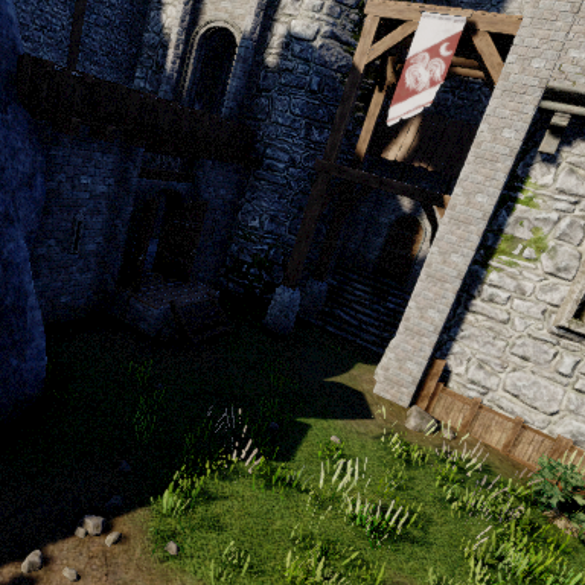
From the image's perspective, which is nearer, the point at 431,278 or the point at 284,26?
the point at 431,278

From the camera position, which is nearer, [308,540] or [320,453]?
[308,540]

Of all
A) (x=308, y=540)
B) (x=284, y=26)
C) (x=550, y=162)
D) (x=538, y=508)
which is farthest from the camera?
(x=284, y=26)

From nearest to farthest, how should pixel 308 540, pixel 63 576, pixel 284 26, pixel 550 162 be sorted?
pixel 63 576
pixel 308 540
pixel 550 162
pixel 284 26

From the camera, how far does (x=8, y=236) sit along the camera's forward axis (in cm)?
795

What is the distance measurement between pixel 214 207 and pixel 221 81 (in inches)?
256

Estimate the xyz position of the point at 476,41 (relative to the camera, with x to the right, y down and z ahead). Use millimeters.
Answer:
(4407, -6184, 12664)

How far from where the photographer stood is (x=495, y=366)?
13.0 metres

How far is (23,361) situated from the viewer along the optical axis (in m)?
8.23

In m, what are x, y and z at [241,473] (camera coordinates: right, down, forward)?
(-0.97, 3.22, 8.64)

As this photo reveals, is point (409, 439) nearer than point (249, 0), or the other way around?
point (409, 439)

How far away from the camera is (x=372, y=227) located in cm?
1968

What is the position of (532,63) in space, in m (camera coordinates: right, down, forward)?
(5.12, -5.00, 11.36)

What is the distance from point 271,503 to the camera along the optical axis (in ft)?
26.8

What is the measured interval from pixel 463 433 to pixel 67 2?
18.4 m

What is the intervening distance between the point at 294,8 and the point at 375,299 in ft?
34.0

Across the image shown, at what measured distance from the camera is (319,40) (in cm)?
1582

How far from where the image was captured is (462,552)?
28.6ft

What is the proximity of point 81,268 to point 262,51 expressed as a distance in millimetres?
9823

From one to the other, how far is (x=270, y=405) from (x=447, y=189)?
1161 centimetres

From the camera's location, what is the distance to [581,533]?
34.4 ft

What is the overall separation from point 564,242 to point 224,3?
13130 mm

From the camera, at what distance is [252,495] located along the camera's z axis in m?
8.19
